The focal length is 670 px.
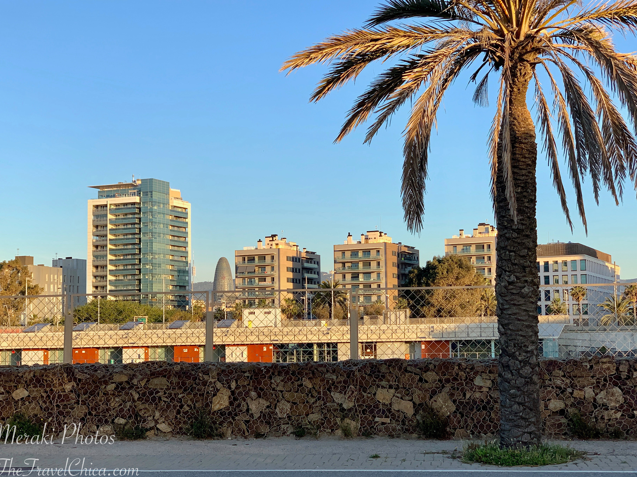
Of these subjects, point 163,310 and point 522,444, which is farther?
point 163,310

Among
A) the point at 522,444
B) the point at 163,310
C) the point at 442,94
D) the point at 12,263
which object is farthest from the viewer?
the point at 12,263

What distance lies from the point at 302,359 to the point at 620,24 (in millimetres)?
6452

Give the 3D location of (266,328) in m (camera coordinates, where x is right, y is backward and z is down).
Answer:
(-0.79, -10.13, 1.35)

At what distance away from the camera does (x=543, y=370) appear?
949 cm

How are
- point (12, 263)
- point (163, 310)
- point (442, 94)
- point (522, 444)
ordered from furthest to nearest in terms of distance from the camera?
1. point (12, 263)
2. point (163, 310)
3. point (442, 94)
4. point (522, 444)

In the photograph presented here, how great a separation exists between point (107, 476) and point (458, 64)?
6.80 m

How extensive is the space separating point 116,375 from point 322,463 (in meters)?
3.93

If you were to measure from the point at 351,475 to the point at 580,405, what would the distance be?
12.9ft

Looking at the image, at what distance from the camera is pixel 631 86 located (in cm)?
810

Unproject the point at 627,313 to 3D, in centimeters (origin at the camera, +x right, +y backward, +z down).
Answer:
(436, -942, 106)

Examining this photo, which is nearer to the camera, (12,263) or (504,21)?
(504,21)

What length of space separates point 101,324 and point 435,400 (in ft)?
21.1

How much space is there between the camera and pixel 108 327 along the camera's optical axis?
39.2 ft

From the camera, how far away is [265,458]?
839cm

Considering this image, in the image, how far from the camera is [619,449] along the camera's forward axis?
8.51m

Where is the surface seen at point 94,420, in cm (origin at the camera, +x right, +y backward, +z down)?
(-337, -1012, 275)

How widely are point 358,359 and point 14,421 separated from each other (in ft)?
17.3

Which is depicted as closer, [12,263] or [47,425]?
[47,425]

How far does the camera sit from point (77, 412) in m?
10.2

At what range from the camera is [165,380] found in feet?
33.4

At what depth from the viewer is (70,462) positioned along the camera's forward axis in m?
8.26

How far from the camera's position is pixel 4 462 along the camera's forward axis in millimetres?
8355
